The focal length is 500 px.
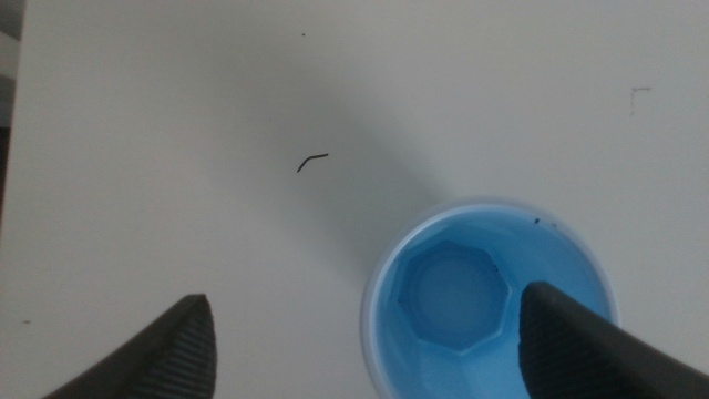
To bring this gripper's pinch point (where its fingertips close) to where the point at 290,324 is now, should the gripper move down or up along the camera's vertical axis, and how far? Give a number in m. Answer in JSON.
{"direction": "down", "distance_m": 0.024}

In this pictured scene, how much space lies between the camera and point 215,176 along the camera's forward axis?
0.23 metres

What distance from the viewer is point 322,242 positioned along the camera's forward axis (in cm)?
22.6

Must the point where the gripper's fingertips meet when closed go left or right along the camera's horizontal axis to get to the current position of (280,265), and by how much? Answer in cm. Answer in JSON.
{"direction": "left", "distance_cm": 3.7}

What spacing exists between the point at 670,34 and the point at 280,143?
186 mm

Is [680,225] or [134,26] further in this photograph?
[134,26]

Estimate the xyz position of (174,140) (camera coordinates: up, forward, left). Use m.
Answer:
(0.028, 0.236, 0.084)

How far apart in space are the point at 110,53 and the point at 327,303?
0.520ft

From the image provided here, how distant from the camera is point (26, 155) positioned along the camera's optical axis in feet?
0.78

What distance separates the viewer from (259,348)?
222 millimetres

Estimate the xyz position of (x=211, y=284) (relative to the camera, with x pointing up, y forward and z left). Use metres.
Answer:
(-0.038, 0.226, 0.064)

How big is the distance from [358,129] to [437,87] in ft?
0.14

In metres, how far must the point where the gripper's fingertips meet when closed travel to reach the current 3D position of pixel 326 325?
0.11

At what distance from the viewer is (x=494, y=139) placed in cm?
22.8

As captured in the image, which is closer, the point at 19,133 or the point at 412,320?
the point at 412,320

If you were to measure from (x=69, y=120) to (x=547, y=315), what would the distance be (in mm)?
230

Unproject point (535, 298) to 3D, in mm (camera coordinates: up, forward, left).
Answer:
(-22, 109, -39)

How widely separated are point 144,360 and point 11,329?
18.7cm

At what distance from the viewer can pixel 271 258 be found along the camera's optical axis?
0.23m

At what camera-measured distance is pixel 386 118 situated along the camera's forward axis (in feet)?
0.76

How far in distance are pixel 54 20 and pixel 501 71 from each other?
21.7 centimetres

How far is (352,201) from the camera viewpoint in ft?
0.75

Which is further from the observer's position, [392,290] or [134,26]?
[134,26]

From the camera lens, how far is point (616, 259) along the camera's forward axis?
219 millimetres

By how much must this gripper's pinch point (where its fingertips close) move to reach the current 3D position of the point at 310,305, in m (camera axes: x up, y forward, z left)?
(-0.016, 0.104, 0.023)
